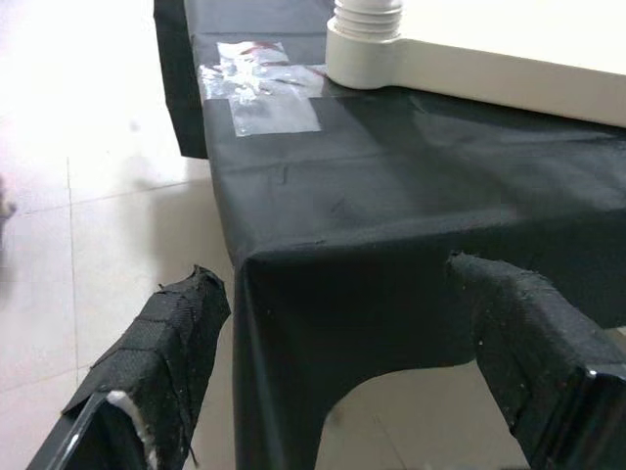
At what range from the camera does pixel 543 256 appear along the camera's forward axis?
21.8cm

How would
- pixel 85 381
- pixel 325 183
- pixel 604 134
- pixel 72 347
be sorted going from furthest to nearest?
pixel 72 347
pixel 604 134
pixel 325 183
pixel 85 381

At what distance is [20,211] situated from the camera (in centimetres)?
100.5

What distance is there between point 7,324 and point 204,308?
3.111 ft

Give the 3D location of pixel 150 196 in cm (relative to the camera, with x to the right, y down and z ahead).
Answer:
(-45.4, -10.2, 108.5)

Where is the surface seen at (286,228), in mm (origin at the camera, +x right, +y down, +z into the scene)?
(-14, -2, 191)

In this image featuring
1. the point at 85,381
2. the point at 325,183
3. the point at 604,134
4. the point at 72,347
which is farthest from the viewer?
the point at 72,347

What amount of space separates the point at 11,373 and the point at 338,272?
835 millimetres

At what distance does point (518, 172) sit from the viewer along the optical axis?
0.242 metres

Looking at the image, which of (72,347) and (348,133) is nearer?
(348,133)

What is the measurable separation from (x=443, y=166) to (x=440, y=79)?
0.270 feet

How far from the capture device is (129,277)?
0.898 metres

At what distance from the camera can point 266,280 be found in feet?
0.602

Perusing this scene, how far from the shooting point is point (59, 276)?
88.5 cm

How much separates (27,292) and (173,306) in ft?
3.224

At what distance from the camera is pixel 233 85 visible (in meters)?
0.290

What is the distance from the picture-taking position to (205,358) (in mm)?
89

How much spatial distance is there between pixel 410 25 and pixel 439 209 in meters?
0.154

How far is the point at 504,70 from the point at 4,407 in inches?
35.76

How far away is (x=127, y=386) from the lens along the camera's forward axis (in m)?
0.061

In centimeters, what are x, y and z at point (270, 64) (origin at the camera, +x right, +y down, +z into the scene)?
(-3.6, -13.7, 32.0)

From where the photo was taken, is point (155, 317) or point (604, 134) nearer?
point (155, 317)

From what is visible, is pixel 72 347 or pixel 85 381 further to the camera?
pixel 72 347
